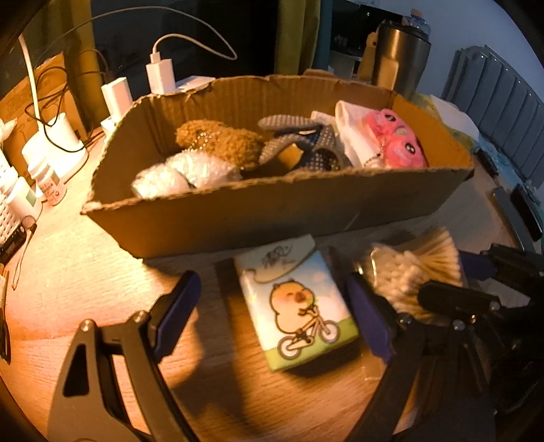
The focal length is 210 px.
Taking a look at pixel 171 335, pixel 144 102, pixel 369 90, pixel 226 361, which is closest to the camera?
pixel 171 335

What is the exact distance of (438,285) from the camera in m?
0.08

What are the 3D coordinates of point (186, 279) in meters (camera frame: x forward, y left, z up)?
(0.098, 0.043, -0.031)

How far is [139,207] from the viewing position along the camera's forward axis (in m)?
0.07

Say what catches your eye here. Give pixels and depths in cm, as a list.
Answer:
- tissue pack [295,306]: 8.9 cm
- white cloth [353,132]: 16.3 cm
- cardboard box [238,217]: 9.2 cm
- bubble-wrap roll [176,176]: 11.4 cm
- brown plush [217,139]: 13.5 cm

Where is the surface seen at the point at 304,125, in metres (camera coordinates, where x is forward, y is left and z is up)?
(0.137, -0.024, 0.067)

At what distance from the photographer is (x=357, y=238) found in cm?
14.0

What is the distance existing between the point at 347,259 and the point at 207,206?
97mm

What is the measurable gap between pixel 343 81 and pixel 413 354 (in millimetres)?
209

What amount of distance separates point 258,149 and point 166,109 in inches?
3.80

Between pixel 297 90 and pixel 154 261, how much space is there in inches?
7.13

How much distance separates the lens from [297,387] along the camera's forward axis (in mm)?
85

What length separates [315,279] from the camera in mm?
97

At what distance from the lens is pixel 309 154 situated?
0.13 metres

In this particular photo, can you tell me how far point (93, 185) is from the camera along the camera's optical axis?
0.08 metres

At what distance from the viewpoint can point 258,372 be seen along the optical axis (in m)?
0.09

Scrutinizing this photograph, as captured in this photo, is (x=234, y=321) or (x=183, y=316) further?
(x=234, y=321)

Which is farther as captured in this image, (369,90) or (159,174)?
(369,90)
